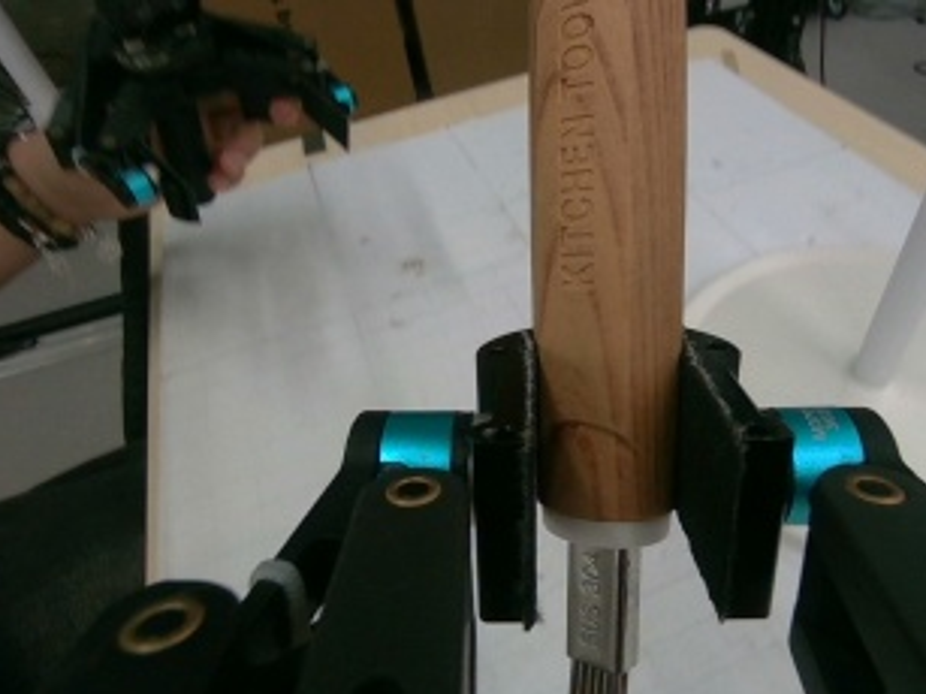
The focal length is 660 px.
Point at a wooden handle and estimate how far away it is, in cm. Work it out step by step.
Location: (607, 43)
Endpoints: (535, 261), (683, 261)
Size in pixels = 683 - 535 = 148 px
Actual size: about 2.2 cm
Depth = focal length * actual size / size in pixels = 660 * 2.2 / 148 = 9.8 cm
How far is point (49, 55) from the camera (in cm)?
228.6
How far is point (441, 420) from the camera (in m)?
0.083
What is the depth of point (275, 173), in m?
0.578
